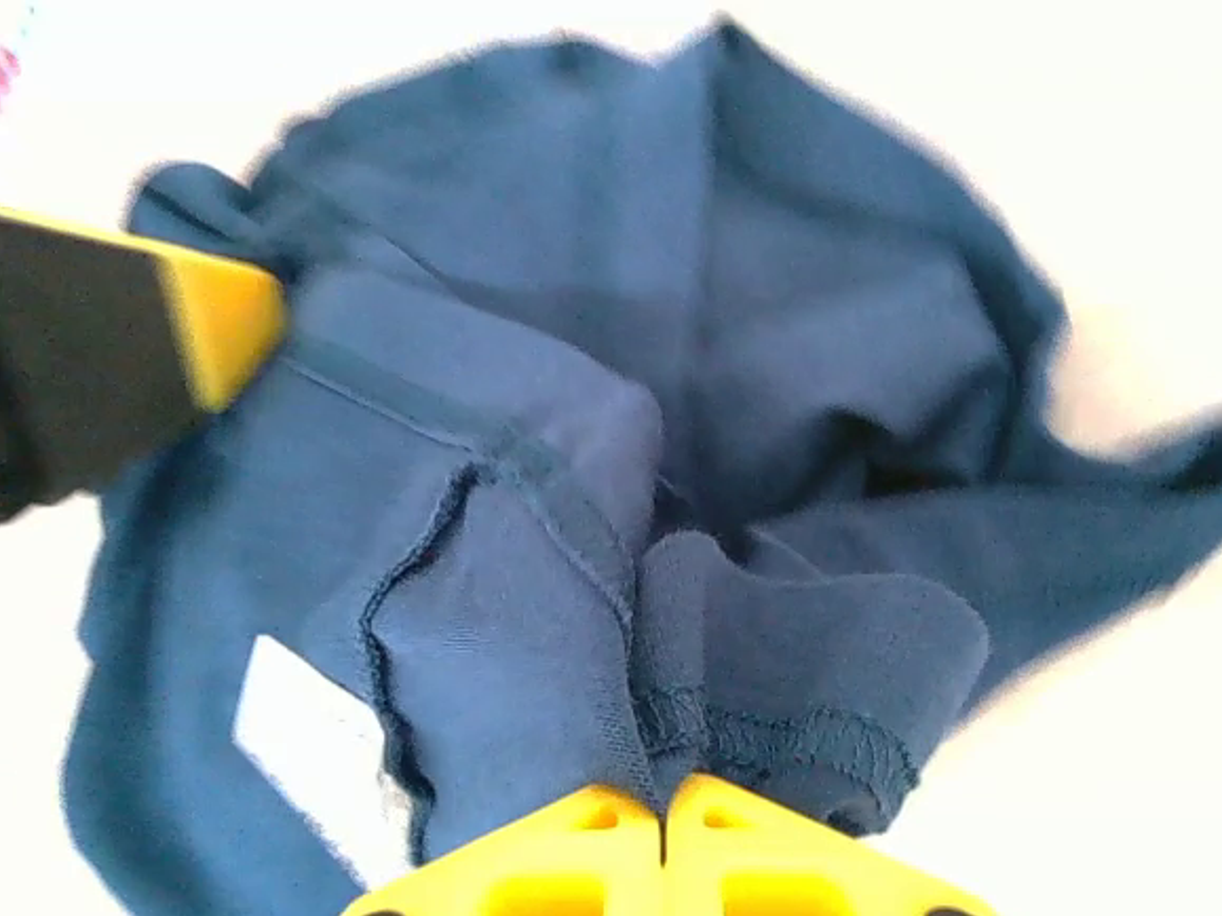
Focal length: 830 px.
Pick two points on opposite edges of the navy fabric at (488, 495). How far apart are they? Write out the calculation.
Real span ≈ 23.9 cm
Edge pixels: (87, 611), (1058, 332)
Apparent span = √((1058 - 87)² + (611 - 332)²) = 1010 px
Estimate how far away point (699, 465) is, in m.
0.170
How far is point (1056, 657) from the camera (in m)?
0.162
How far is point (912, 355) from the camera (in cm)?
16.0
